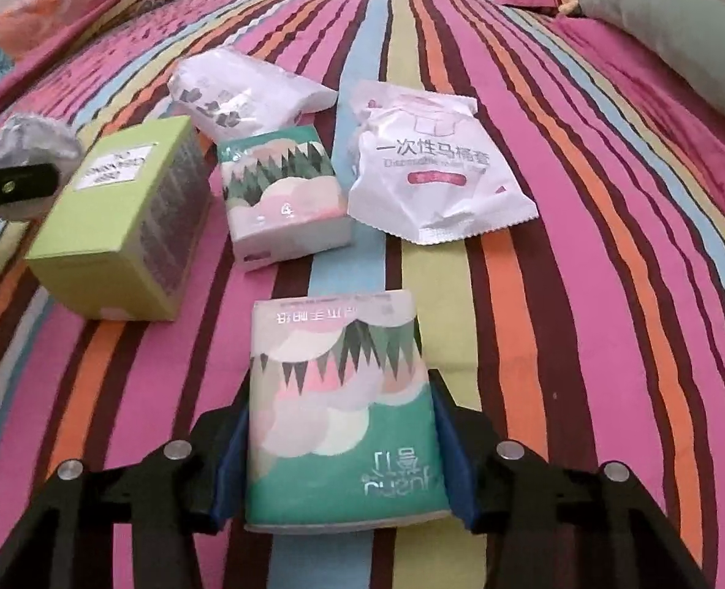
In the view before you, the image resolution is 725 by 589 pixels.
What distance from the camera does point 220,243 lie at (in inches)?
6.57

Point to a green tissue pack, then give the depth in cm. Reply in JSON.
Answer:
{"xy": [345, 421], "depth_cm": 9.3}

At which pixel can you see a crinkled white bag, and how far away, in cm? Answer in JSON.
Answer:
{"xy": [239, 92], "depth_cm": 19.5}

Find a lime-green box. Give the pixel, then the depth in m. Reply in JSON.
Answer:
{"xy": [126, 224], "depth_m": 0.110}

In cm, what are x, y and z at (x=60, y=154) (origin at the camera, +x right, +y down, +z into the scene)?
(-16.2, -7.4, 14.3)

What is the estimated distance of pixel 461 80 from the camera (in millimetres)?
291

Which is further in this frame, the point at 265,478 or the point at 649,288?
the point at 649,288

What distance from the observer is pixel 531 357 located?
13.9cm

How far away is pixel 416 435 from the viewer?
0.092 m

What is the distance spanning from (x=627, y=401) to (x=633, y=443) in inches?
0.74

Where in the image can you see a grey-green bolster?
(717,46)

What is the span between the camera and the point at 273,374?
0.101 metres

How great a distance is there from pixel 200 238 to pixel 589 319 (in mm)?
187

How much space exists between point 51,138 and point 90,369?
128 millimetres

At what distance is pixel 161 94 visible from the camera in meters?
0.272

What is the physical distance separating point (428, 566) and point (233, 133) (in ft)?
0.733

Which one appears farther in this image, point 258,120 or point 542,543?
point 258,120

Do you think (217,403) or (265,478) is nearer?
(265,478)

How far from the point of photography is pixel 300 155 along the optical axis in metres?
0.167

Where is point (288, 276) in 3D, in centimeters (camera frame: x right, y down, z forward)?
(-3.1, -0.8, 15.8)

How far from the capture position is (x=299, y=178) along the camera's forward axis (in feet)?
0.518

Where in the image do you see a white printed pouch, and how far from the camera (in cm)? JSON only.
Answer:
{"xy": [429, 175], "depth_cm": 16.3}
